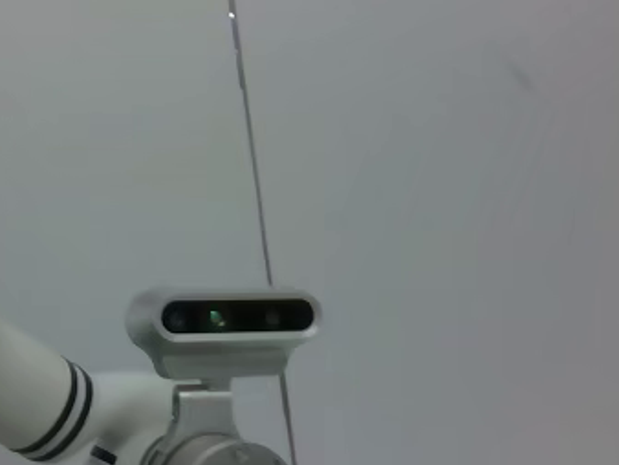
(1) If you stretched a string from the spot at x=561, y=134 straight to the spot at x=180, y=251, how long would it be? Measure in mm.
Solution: 337 mm.
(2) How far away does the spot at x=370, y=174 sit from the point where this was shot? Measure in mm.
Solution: 937 mm.
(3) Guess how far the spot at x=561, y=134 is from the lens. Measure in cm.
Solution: 96.0 cm.
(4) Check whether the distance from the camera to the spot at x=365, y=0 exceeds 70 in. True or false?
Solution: False.
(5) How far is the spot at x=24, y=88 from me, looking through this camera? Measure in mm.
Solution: 895 mm.
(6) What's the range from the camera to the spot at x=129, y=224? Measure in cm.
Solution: 90.8 cm.
